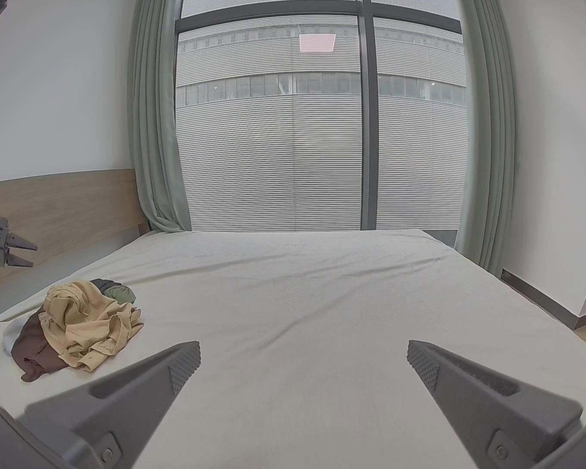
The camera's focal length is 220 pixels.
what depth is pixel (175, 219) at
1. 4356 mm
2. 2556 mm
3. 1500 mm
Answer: 3
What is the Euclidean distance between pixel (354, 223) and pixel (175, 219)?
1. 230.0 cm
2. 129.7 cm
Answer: 2
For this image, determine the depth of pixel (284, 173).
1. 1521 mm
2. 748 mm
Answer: 1
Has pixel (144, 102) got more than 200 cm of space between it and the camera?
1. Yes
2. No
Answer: 2
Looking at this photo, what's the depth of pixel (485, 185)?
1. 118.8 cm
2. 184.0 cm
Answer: 1
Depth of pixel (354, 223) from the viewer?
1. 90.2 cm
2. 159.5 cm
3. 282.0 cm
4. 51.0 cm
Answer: 2
